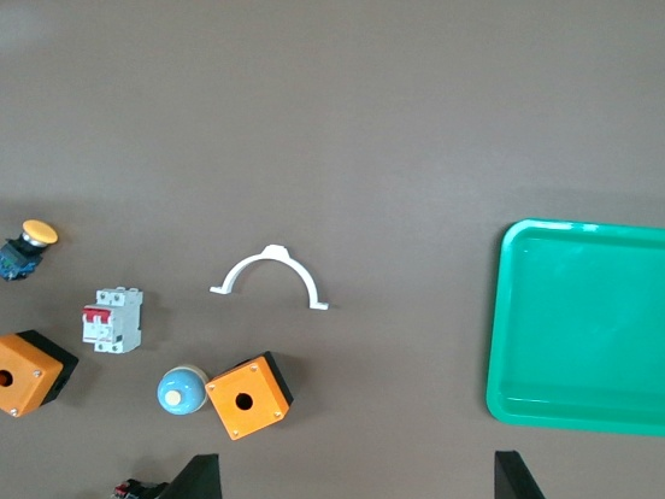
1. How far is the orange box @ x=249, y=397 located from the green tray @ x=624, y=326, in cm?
I get 49.0 centimetres.
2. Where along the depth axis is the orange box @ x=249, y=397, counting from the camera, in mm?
It's about 571 millimetres away.
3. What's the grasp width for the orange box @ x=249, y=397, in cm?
8.8 centimetres or so.
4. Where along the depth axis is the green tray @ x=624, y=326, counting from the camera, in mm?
Depth: 610 millimetres.
